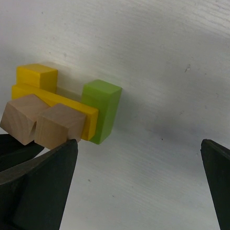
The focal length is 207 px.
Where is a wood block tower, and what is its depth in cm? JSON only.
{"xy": [59, 106], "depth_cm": 15.4}
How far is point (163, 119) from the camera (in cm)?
18.2
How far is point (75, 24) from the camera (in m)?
0.174
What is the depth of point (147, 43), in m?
0.164
